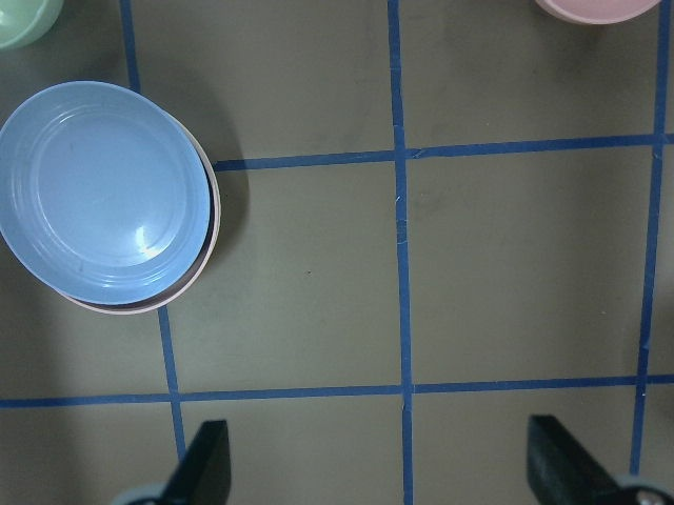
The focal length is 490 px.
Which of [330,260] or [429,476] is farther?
[429,476]

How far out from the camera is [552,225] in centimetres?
46.5

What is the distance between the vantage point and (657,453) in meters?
0.511

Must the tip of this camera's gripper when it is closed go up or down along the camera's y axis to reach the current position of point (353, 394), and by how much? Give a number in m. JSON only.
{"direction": "down", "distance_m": 0.089}

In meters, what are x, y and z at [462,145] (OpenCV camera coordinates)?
(0.116, -0.101, 0.456)

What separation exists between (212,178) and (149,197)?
0.244 feet

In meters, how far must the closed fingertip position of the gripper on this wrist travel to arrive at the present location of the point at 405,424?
0.381

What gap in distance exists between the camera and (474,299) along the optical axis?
0.483 metres

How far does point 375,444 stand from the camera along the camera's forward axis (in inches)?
20.50

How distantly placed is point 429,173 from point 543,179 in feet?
0.352

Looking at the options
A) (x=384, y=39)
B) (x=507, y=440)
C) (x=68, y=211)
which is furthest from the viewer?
(x=507, y=440)

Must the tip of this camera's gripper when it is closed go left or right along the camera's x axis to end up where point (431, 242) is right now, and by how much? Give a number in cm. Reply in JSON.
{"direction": "right", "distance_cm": 7.8}

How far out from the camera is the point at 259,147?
46.4cm

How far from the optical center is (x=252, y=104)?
1.498ft

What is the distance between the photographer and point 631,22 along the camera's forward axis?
1.409 ft

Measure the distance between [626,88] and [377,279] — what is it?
285mm

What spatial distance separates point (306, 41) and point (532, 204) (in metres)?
0.258

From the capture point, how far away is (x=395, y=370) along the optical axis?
50.3cm

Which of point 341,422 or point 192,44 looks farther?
point 341,422

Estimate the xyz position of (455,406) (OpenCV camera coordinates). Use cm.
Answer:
(12.2, 15.9, 50.9)

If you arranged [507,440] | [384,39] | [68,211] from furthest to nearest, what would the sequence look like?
[507,440]
[68,211]
[384,39]

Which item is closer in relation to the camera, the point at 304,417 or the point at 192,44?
the point at 192,44

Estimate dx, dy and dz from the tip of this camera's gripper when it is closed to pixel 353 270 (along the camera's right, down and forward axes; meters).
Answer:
(0.003, -0.041, 0.323)

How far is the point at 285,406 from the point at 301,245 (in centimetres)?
17.4

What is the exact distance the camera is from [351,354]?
501 millimetres

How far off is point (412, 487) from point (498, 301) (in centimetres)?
22.7

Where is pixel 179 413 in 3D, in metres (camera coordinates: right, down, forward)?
(-0.169, 0.170, 0.519)
